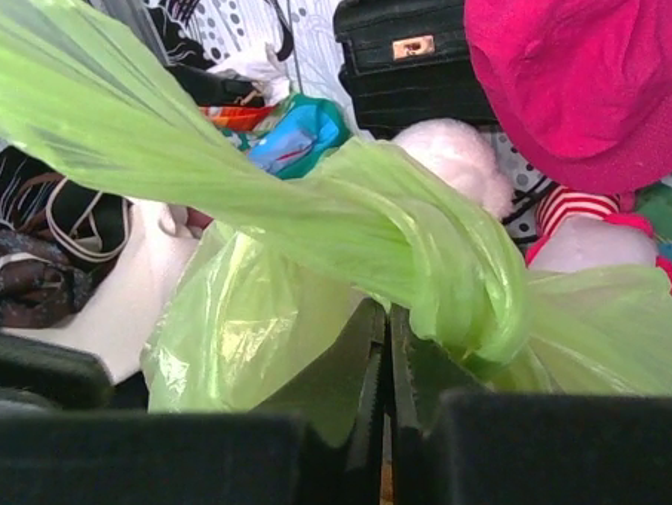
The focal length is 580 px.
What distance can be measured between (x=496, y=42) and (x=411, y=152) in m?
0.162

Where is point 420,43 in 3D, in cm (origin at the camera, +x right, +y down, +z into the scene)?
(8.1, -20.0, 54.2)

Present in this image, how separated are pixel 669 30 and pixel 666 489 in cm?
47.0

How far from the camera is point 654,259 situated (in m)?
0.510

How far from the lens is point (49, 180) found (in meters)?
0.660

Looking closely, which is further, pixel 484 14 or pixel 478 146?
pixel 478 146

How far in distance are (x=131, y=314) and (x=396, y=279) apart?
0.516 metres

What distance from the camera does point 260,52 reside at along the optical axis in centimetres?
72.5

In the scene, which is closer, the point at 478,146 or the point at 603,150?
the point at 603,150

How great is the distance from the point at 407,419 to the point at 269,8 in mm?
697

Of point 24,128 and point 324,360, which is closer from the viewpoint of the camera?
point 324,360

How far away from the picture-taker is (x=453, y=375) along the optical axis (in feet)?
0.300

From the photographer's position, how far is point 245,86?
72.7 cm

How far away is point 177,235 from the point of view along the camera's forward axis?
559 millimetres

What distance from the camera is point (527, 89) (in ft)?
1.429

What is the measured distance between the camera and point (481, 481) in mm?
31

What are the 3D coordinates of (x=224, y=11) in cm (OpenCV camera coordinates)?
(-13.8, -30.1, 72.2)
